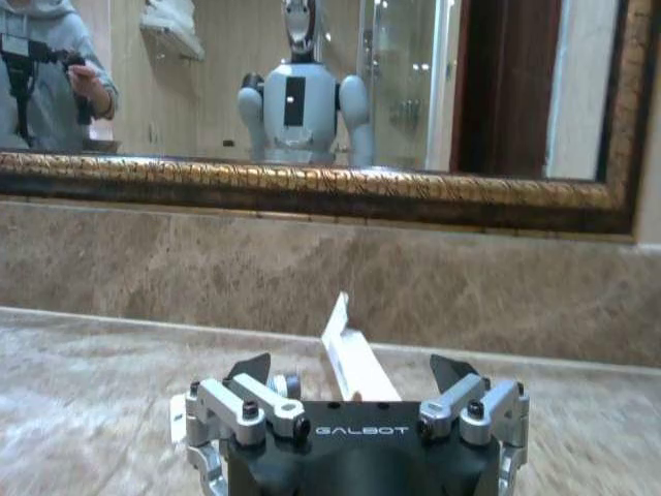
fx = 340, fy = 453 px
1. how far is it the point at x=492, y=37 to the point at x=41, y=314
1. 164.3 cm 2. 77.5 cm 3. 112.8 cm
1
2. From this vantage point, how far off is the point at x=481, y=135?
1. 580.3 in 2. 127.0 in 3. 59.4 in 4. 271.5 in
3
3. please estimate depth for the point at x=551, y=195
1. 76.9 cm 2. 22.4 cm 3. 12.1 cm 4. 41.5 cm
4
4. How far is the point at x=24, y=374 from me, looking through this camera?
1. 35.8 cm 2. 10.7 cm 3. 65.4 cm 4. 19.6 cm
1
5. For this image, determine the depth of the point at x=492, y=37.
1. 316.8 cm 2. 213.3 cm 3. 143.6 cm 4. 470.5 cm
3
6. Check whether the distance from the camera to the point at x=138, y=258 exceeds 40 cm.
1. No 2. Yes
2
